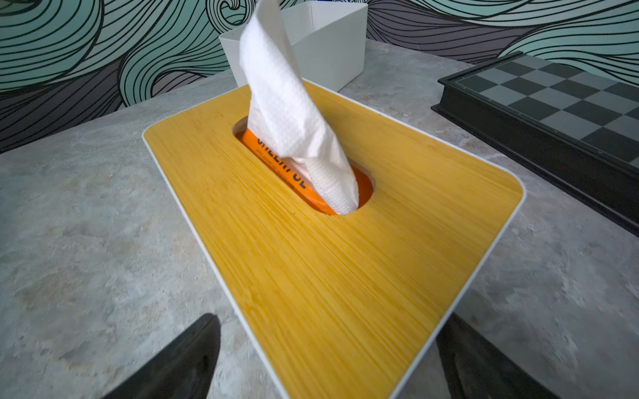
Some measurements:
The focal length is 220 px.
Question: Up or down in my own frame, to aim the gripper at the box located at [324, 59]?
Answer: Up

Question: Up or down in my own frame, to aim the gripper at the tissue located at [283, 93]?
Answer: Up

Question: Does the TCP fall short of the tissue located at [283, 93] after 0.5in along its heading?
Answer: Yes

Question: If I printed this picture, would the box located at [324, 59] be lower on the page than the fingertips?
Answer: No

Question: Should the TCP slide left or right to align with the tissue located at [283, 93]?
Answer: Left

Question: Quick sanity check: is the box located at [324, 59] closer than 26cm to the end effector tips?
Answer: No

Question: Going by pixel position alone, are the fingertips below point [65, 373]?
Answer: No

